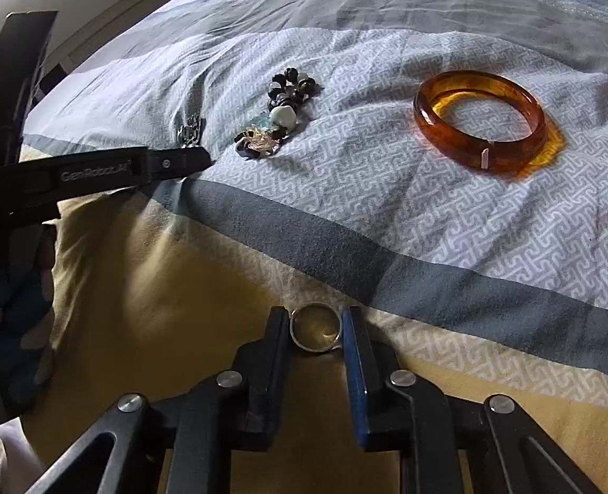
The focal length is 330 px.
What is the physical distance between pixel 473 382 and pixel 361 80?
0.569ft

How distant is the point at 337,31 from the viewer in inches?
9.00

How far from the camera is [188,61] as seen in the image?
279 mm

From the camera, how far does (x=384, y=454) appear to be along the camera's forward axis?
85 mm

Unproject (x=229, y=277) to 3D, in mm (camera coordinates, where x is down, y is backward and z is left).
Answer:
(13, -136, 32)

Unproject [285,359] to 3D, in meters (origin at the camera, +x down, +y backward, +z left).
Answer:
(0.034, -0.094, 0.006)

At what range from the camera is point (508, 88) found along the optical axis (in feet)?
0.47

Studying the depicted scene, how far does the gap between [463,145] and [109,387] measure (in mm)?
198

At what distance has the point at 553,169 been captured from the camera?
117 mm

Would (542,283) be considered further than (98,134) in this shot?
No

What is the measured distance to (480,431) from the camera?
0.06 m

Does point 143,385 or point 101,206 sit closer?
point 143,385

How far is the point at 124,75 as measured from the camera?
0.35 metres

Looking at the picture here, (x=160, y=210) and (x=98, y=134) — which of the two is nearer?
(x=160, y=210)

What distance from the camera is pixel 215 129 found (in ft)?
0.65

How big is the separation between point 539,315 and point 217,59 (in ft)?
1.01

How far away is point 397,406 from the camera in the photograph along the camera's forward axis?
0.241 feet

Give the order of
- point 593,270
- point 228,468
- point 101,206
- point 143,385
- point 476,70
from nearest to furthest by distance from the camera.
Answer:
point 228,468 < point 593,270 < point 143,385 < point 476,70 < point 101,206

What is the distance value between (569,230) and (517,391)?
0.225ft

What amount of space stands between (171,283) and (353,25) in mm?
245

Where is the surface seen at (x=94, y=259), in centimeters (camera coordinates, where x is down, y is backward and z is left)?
(0.9, -16.9, 12.8)

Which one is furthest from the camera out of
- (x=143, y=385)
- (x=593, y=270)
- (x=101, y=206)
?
(x=101, y=206)

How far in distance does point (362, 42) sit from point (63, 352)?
0.29 meters
